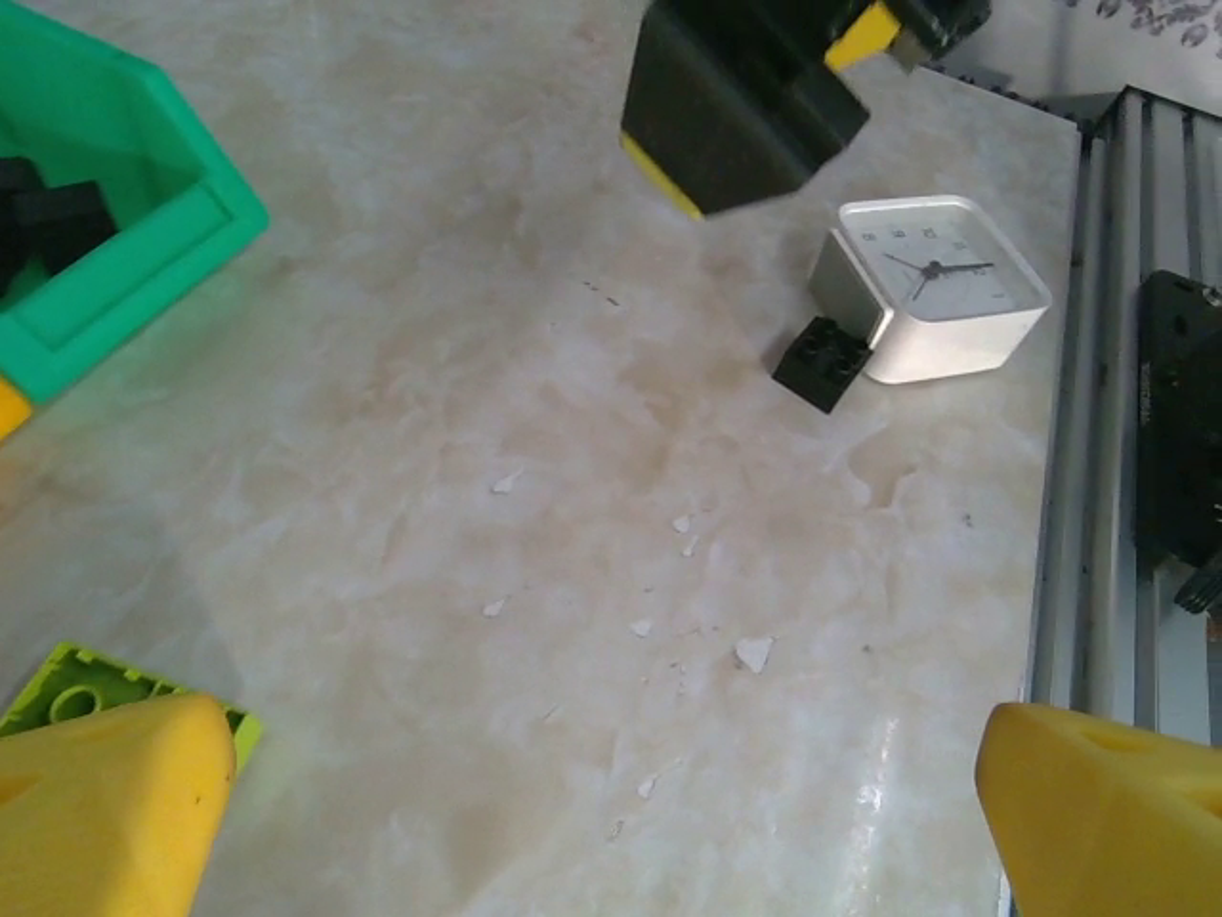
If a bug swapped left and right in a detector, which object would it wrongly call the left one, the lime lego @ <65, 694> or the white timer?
The white timer
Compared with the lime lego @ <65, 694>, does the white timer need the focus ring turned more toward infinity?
Yes
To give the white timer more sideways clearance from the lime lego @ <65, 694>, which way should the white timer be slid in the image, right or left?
Right
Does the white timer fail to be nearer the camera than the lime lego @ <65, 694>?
Yes
